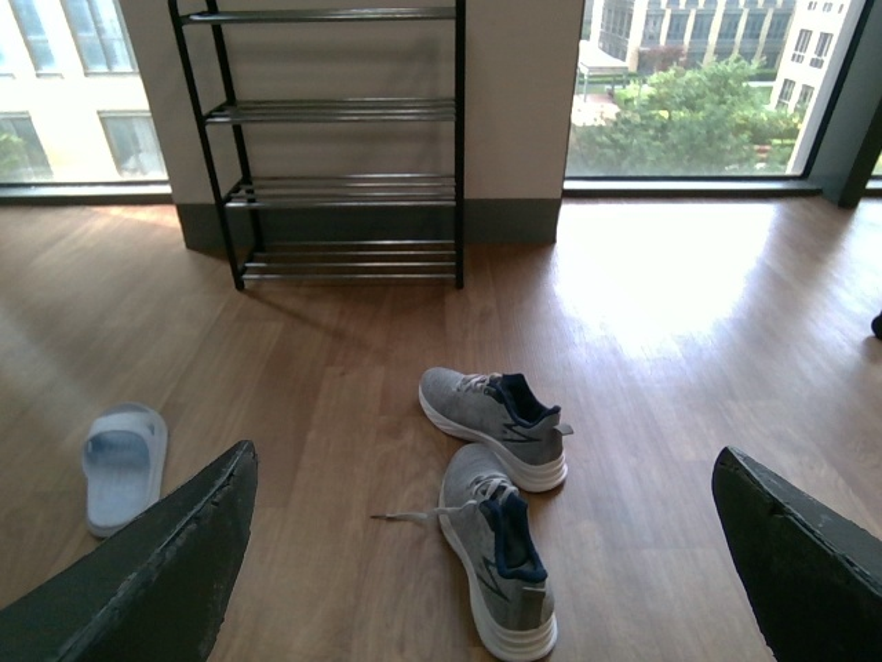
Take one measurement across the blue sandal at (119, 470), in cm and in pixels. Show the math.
True size ~ 10.5 cm
Edges: (81, 470), (163, 470)
Size in the image = 163 - 81 = 82 px
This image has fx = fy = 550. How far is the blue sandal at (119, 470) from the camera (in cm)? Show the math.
Distance from the camera = focal length * true size / size in the image = 550 * 10.5 / 82 = 70.4 cm
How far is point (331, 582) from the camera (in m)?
0.635
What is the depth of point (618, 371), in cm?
95.7
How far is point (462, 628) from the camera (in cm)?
58.0
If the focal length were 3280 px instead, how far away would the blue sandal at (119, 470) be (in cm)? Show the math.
Distance from the camera = focal length * true size / size in the image = 3280 * 10.5 / 82 = 420.0 cm
